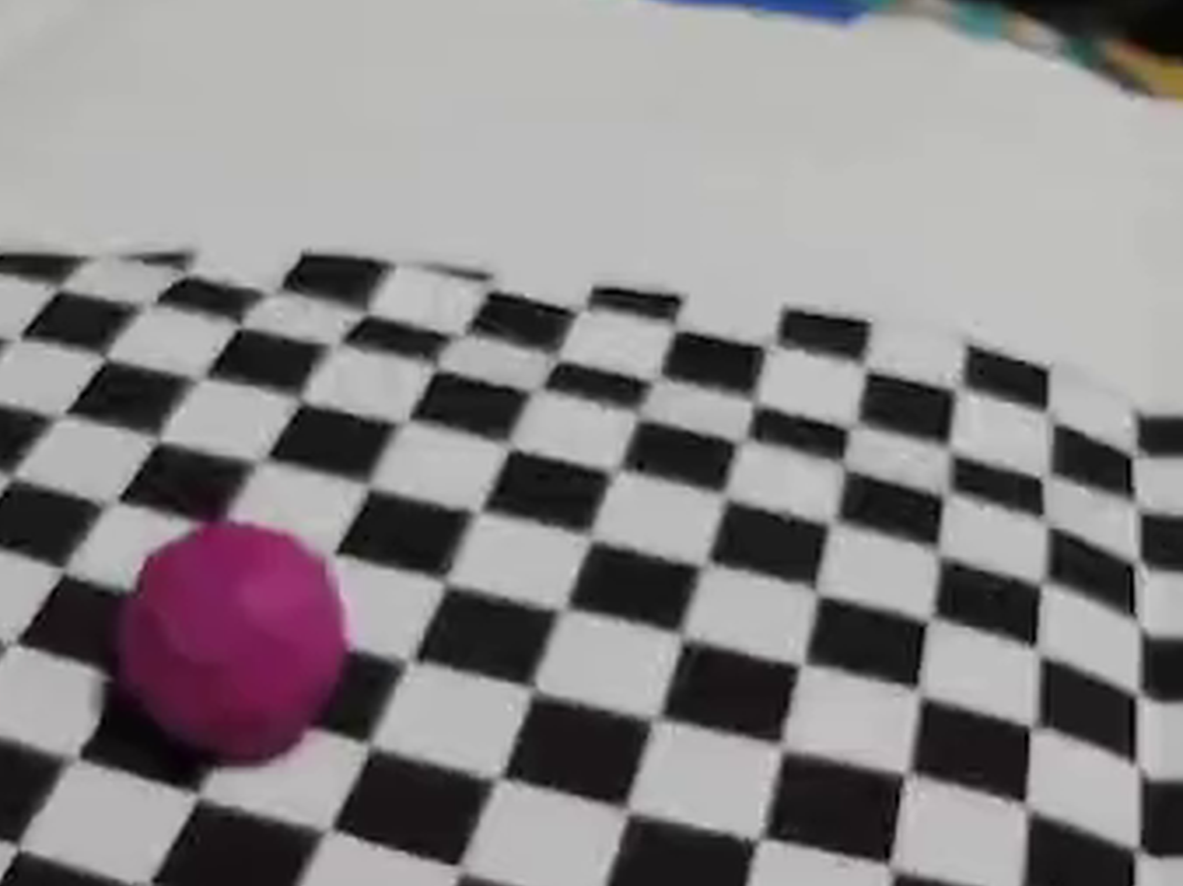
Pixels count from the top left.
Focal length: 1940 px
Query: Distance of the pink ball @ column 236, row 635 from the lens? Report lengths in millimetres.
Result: 267 mm
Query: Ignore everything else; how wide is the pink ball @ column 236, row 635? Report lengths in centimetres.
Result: 3.2 cm
